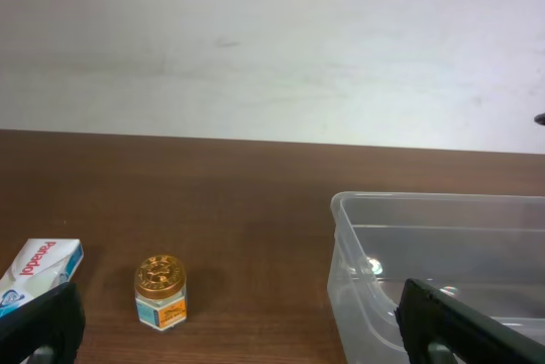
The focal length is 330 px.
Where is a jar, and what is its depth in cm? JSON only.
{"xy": [160, 302], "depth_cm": 25.3}
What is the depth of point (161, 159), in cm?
54.8
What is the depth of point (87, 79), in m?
0.58
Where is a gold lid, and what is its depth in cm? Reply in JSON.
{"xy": [160, 271], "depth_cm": 26.2}
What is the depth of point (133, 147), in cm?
58.3
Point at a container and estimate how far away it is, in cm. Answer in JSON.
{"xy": [479, 244], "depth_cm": 30.8}
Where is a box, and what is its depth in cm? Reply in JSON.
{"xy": [42, 268], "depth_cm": 28.2}
